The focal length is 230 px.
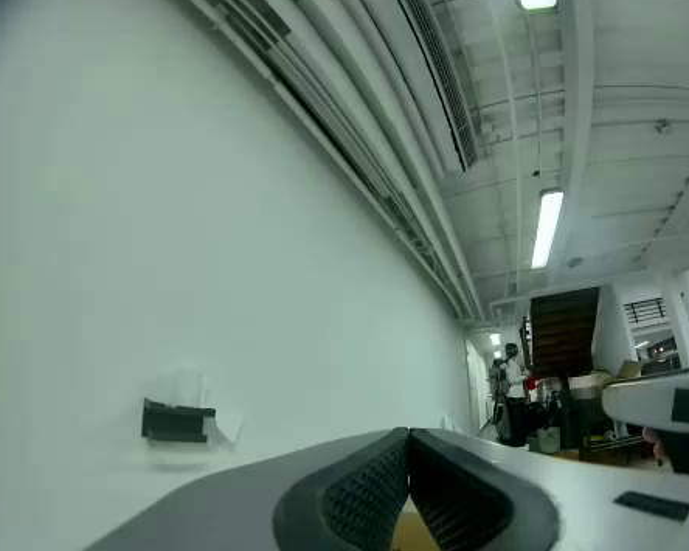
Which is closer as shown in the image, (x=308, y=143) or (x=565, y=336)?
(x=308, y=143)

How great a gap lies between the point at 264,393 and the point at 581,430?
11.678ft

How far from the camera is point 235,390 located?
2.315 feet

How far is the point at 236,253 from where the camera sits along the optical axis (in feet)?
2.83

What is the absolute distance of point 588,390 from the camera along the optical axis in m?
1.62

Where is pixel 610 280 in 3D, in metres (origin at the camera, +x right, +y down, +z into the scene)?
(3.809, -0.103, 2.069)

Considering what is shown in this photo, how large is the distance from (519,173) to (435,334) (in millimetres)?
1844

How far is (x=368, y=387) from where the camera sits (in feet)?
4.12

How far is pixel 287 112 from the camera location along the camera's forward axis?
125.8 cm

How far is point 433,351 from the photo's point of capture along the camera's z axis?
2.28 metres

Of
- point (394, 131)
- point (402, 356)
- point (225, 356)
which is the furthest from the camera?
point (402, 356)

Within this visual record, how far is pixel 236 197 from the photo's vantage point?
90.9 centimetres

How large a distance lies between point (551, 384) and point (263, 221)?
4.44 m

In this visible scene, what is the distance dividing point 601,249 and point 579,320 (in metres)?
1.65

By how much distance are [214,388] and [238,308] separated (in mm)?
275

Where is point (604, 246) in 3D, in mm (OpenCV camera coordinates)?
(3096, -520, 1796)

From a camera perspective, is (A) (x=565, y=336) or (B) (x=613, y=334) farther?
(A) (x=565, y=336)

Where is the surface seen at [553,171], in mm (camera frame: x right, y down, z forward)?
(1704, -993, 1465)

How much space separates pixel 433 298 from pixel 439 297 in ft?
0.95

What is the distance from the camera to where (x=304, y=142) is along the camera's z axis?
4.397 ft

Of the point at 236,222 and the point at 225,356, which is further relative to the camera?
the point at 236,222

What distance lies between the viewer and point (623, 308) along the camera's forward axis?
1.78m

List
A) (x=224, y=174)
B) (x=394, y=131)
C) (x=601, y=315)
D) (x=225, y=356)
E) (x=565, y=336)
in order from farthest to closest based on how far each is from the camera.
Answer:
(x=565, y=336), (x=601, y=315), (x=394, y=131), (x=224, y=174), (x=225, y=356)
